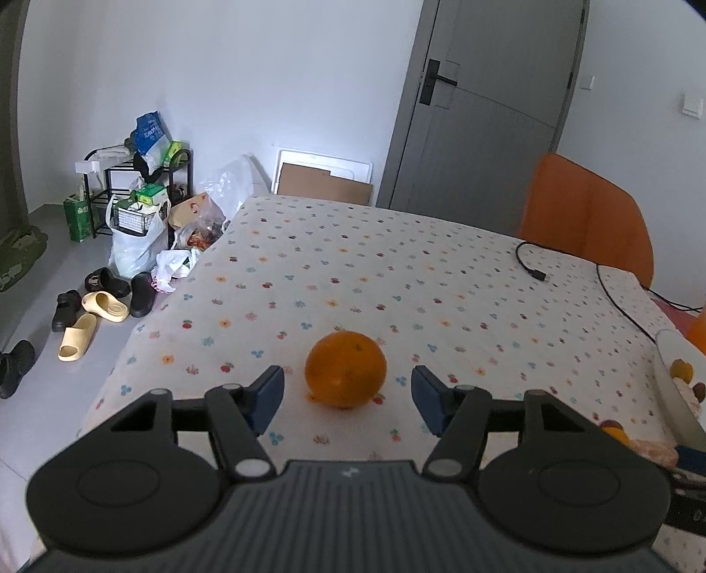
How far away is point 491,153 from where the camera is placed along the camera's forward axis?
1445 mm

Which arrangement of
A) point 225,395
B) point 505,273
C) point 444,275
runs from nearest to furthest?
point 225,395 → point 444,275 → point 505,273

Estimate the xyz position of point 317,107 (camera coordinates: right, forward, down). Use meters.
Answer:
(-0.155, 1.362, -0.881)

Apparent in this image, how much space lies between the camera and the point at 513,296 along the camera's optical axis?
1.016ft

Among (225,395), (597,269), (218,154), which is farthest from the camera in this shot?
(218,154)

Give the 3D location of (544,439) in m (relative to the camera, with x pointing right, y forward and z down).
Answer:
(0.046, 0.063, 0.034)

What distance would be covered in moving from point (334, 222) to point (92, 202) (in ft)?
5.86

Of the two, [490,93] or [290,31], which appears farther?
[490,93]

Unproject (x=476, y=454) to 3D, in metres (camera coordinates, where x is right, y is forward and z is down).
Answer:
(0.028, 0.064, 0.036)

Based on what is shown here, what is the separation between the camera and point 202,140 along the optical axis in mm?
1423

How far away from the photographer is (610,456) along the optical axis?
0.165 ft

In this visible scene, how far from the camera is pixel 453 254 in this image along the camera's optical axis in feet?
1.17

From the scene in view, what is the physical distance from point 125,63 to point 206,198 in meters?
0.98

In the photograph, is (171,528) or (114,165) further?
(114,165)

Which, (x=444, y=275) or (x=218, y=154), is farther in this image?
(x=218, y=154)

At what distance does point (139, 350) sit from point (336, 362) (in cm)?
12.4

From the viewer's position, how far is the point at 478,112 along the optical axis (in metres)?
1.33

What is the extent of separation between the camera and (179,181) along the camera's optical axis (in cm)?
148.3

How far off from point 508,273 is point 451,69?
1.38m

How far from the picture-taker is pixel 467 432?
7.3 cm

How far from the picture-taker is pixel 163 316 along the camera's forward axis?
19.8 cm

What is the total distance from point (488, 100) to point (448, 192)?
532 mm

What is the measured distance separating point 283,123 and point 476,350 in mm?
1512
